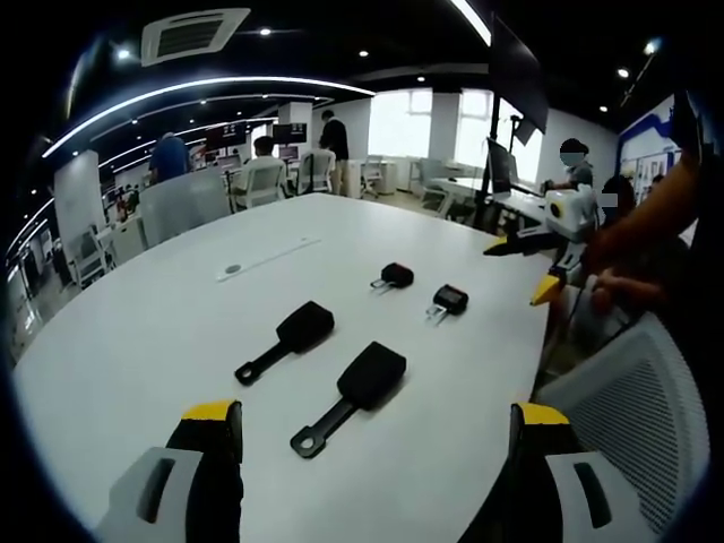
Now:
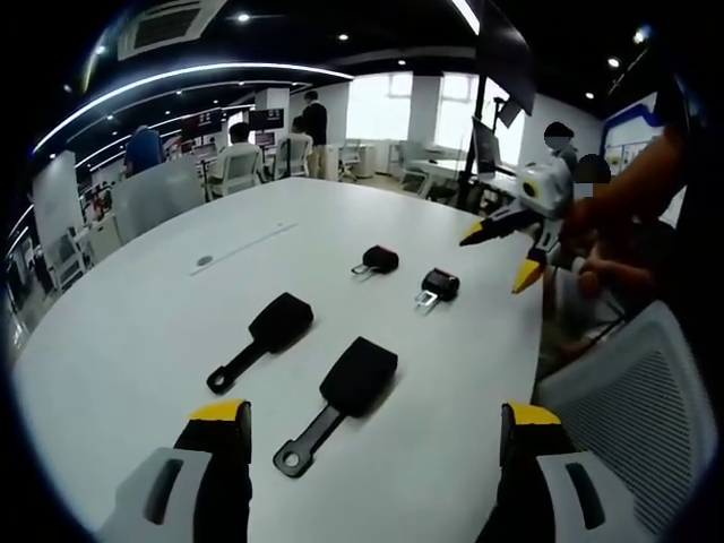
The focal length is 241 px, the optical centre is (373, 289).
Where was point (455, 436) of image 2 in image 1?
[454, 432]
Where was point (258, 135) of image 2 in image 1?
[282, 148]
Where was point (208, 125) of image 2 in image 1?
[233, 136]
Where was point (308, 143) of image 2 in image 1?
[331, 158]
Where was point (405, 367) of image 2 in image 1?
[413, 369]
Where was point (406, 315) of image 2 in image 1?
[418, 325]
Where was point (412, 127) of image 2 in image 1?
[432, 144]
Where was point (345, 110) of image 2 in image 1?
[367, 126]
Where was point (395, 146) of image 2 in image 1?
[416, 163]
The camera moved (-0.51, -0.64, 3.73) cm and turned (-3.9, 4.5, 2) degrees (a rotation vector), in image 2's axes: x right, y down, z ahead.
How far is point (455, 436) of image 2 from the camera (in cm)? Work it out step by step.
Same point in image 1: (454, 432)
Lens distortion: too large to triangulate
Depth by eye ≈ 18.5 cm
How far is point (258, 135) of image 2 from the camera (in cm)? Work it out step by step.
Same point in image 1: (282, 148)
Lens distortion: too large to triangulate
Depth by eye ≈ 290.9 cm
